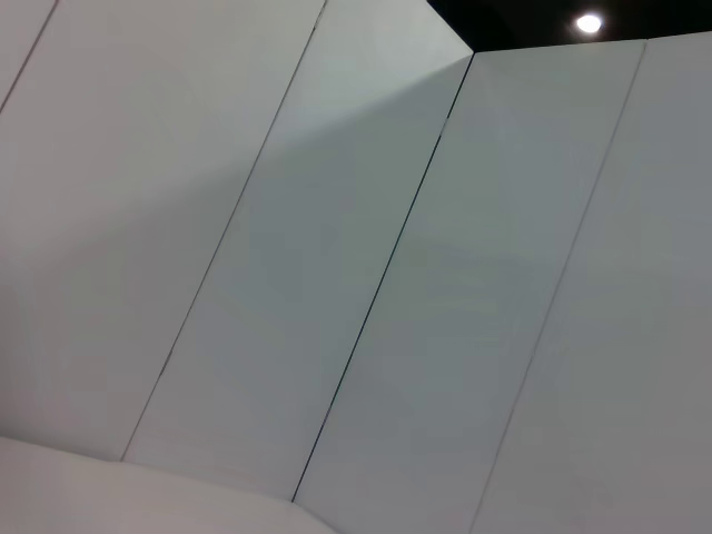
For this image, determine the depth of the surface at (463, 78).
Approx. 154.1 cm.

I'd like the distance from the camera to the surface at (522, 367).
Approx. 115.5 cm.

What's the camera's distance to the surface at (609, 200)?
Approx. 117.8 cm.

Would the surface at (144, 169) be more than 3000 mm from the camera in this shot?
No.

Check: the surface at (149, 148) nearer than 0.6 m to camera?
No.

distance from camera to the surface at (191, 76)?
Approx. 111.2 cm.

